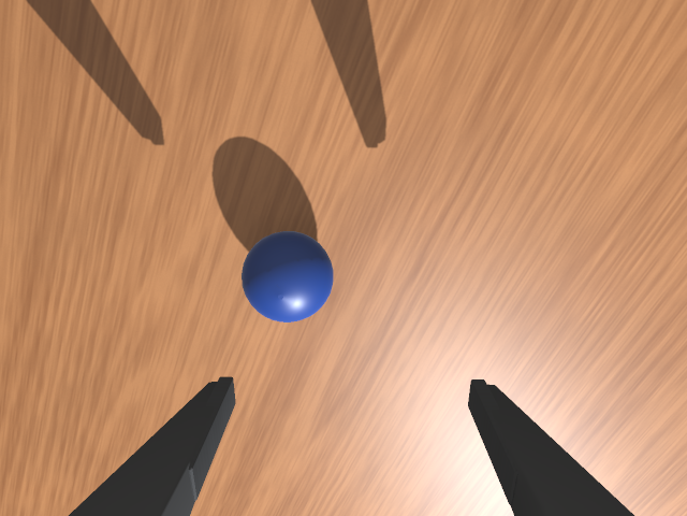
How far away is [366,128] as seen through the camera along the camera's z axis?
0.18 metres

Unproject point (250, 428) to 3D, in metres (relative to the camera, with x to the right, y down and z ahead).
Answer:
(-0.059, 0.107, 0.249)

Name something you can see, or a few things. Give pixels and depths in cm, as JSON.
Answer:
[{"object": "ball", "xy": [287, 276], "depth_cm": 16.6}]

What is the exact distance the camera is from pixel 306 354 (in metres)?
0.23

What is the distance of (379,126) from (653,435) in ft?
0.83

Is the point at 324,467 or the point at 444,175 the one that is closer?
the point at 444,175

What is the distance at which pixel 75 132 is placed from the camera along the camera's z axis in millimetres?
186

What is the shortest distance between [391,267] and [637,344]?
0.15 meters

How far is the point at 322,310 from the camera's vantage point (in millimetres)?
217

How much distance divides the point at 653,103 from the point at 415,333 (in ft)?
0.51

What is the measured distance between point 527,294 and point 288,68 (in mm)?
164

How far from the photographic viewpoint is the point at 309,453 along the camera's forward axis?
0.26 m

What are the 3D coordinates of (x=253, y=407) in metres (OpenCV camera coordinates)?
(-0.055, 0.092, 0.243)

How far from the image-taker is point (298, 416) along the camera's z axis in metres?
0.24

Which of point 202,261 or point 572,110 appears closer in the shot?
point 572,110

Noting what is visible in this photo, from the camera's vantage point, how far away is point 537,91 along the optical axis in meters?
0.17

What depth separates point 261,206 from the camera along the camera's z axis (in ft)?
0.65

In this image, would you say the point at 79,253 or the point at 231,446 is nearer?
the point at 79,253
